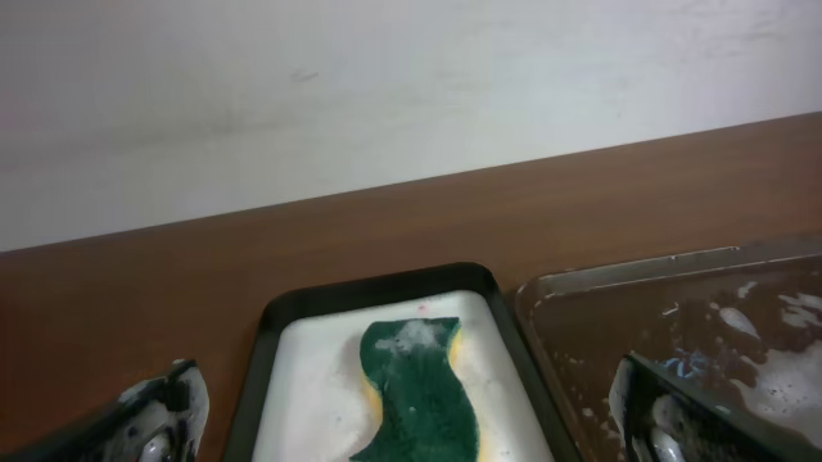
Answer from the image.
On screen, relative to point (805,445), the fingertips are higher.
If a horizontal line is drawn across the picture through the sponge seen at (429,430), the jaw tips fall above it.
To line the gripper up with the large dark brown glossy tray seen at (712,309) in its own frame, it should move 23.8 centimetres right and 12.7 centimetres down.
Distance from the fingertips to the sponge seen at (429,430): 16.0 centimetres.
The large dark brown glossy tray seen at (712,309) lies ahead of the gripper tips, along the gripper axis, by 19.6 centimetres.
